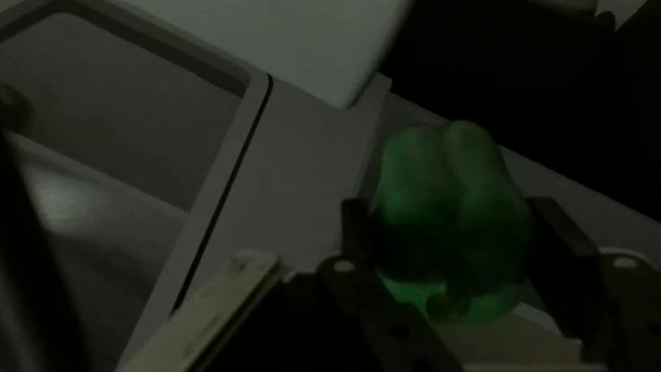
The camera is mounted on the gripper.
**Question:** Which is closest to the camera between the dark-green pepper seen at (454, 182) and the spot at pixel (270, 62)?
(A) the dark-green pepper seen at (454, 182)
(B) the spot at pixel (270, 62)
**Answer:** A

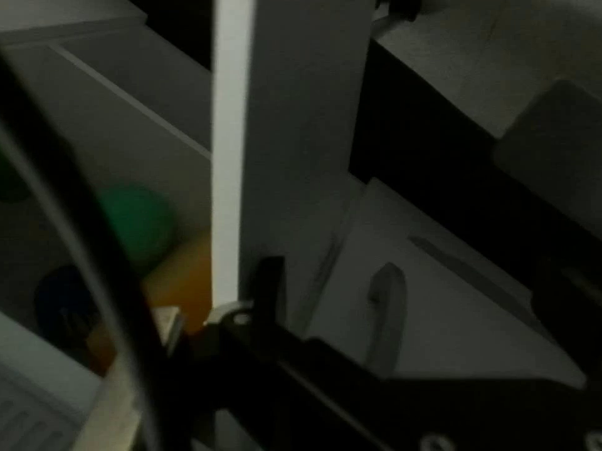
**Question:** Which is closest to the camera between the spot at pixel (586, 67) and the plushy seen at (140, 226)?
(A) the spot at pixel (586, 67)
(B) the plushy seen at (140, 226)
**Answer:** B

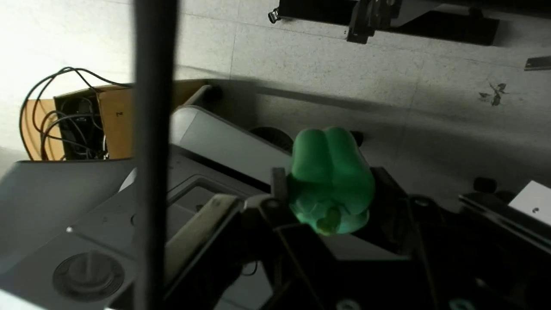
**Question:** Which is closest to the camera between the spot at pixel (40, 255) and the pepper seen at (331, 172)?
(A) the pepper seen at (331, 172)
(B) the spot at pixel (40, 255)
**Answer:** A

